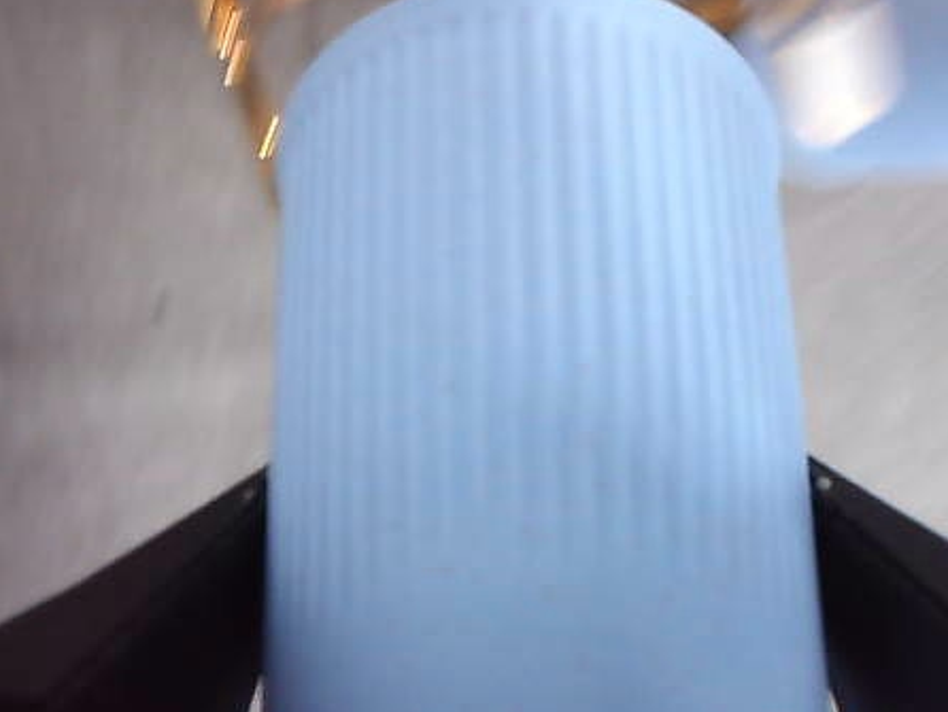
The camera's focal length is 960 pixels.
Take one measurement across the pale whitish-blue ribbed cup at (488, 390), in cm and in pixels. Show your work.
Real span ≈ 5.8 cm
Edges: (279, 390), (798, 390)
Span in the image = 798 − 279 = 519 px
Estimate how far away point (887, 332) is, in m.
0.39
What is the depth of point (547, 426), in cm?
9.0
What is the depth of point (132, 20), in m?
0.29
